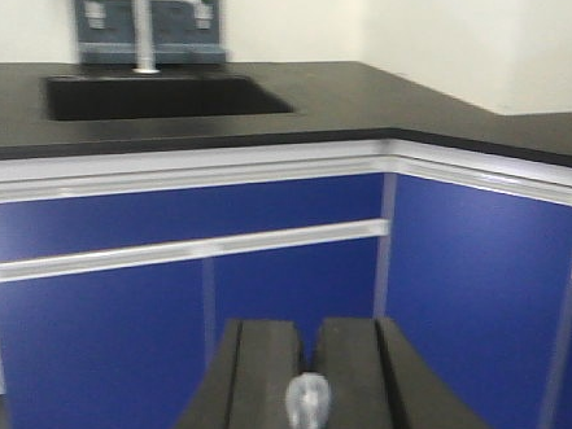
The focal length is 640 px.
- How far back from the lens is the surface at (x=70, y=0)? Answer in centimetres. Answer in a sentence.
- Looking through the camera, the surface at (x=70, y=0) is about 167.4 centimetres away.
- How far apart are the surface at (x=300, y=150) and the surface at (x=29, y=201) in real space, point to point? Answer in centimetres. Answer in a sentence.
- In the real scene, the surface at (x=300, y=150) and the surface at (x=29, y=201) are separated by 48.6 centimetres, point to point.
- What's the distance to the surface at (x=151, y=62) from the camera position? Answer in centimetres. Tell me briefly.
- The depth of the surface at (x=151, y=62) is 165.0 centimetres.
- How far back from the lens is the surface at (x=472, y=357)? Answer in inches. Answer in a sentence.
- Along the camera's viewing axis, the surface at (x=472, y=357) is 51.3 inches out.
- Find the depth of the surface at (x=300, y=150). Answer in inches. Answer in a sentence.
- In camera coordinates, the surface at (x=300, y=150) has a depth of 48.1 inches.
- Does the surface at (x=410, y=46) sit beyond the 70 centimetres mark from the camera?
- yes
